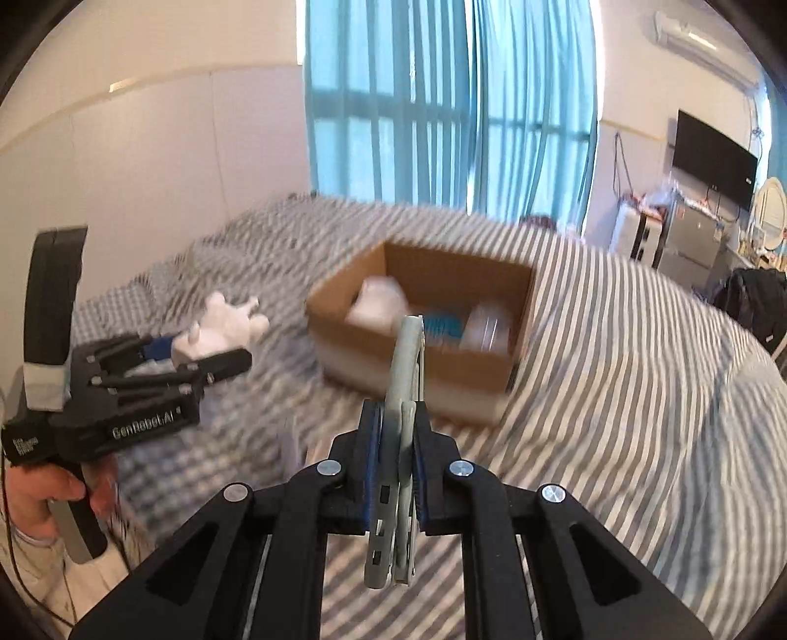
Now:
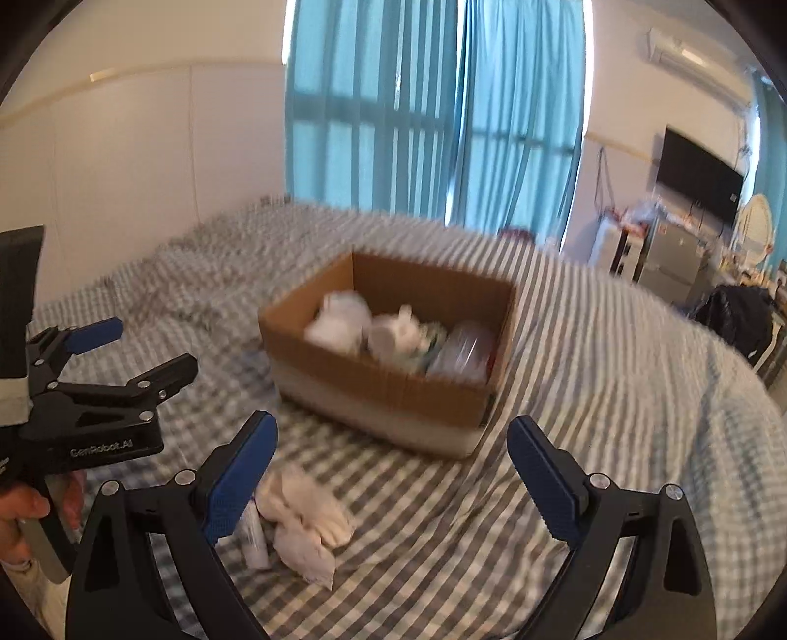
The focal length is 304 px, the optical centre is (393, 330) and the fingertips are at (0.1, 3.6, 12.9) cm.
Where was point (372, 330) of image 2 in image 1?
[407, 311]
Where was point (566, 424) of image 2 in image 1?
[584, 395]
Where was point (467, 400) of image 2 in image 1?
[493, 372]
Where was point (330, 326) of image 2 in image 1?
[369, 309]
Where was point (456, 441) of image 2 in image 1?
[485, 408]
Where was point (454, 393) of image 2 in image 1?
[482, 366]
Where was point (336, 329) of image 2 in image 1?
[374, 311]
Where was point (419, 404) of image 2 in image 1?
[451, 376]
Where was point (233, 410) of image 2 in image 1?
[279, 389]
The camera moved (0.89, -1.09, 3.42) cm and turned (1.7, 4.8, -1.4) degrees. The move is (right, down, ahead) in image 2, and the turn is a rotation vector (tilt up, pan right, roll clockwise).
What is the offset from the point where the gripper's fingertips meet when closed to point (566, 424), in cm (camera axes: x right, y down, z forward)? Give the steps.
Match in image 1: (584, 395)
Lens distortion: too large to triangulate
Depth: about 26.8 cm
Right of the camera: about 18.1 cm
Down from the camera: about 9.8 cm
From the fingertips = (right, down, depth) - fingertips = (18.1, 9.8, 26.8) - (0.1, 3.6, 12.9) = (18.0, 6.2, 13.9) cm
If I closed now, would that point be between the fingertips? no
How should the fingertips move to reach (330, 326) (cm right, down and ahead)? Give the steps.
Match in image 1: (369, 309)
Lens distortion: small
With the camera's turn undone = (369, 309) rotated by (-1.7, -4.8, 1.4) degrees = (344, 317)
Shift in x = 344 - 330 = 14 px
Pixels from centre = 344 - 393 = -49 px
Depth = (focal length * move right - pixels from centre * move ahead) / shift = (304 * 0.89 - (-49) * 3.42) / 14 = (270.56 - (-167.58)) / 14 = 438.14 / 14 = 31.3 cm
Right of the camera = (x - centre x) * depth / focal length = (330 - 393) * 31.3 / 304 = -6.5 cm
Down from the camera = (y - centre y) * depth / focal length = (326 - 330) * 31.3 / 304 = -0.4 cm
From the fingertips = (right, down, depth) - fingertips = (-6.5, -0.4, 31.3) - (0.1, 3.6, 12.9) = (-6.6, -4.0, 18.4) cm
If I closed now, would that point be between the fingertips? no
